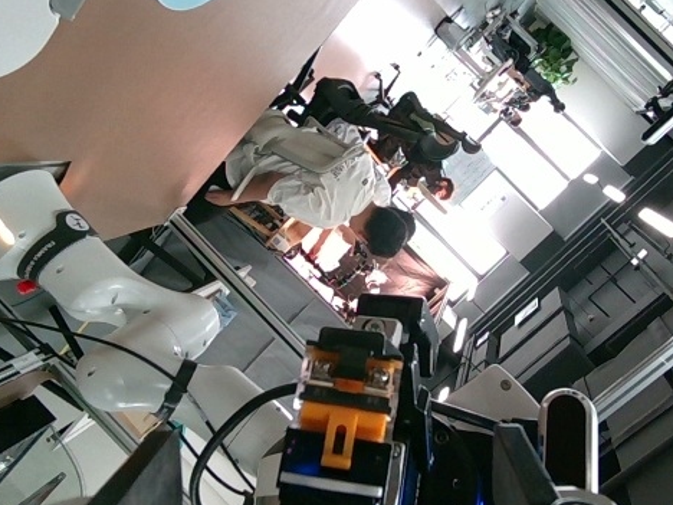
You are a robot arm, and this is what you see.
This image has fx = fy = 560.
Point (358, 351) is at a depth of 18.6 centimeters.
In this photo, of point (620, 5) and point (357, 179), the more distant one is point (357, 179).
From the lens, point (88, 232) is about 92.7 centimeters away.
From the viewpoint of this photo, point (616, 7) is 114.1 centimeters away.
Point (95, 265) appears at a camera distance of 88.4 centimeters.
